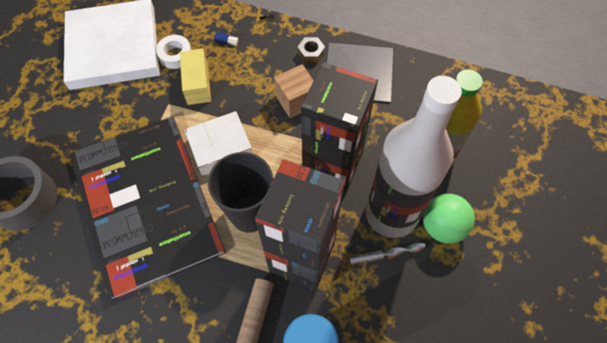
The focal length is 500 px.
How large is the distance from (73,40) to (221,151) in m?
0.338

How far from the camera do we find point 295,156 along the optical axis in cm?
75.6

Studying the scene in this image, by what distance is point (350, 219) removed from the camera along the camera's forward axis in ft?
2.335

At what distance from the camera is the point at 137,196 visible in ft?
2.347

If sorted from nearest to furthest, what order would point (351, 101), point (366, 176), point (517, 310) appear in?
point (351, 101) < point (517, 310) < point (366, 176)

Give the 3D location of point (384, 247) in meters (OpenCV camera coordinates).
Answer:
(0.113, 0.106, 0.693)

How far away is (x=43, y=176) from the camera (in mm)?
697

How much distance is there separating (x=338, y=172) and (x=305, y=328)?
0.227m

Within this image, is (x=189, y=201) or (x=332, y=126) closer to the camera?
(x=332, y=126)

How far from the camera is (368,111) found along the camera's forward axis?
60.4 centimetres

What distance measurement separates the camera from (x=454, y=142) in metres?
0.663

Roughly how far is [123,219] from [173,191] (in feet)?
0.256

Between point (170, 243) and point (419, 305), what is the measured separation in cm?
34.5

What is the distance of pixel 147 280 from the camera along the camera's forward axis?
0.662 meters

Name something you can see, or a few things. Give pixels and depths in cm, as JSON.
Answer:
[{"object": "box", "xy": [336, 121], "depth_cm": 57.0}, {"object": "nut", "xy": [311, 45], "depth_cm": 83.8}, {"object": "bottle", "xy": [414, 162], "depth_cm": 51.8}, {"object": "cube", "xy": [293, 88], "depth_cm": 75.0}]

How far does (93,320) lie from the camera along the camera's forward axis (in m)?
0.653

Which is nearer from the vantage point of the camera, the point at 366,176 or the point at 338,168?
the point at 338,168

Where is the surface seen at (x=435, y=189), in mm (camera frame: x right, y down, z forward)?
(151, 21, 573)
